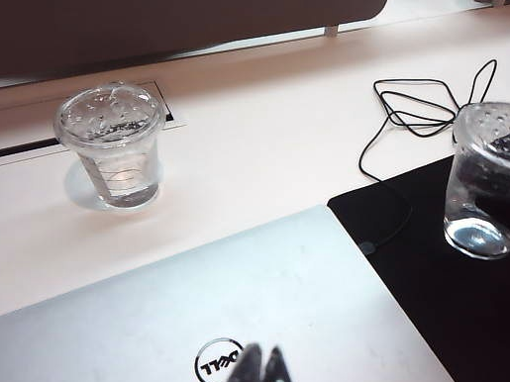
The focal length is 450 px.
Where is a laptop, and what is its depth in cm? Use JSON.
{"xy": [145, 342], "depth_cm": 36.5}
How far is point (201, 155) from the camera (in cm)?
55.1
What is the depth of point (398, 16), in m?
0.88
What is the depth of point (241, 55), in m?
0.72
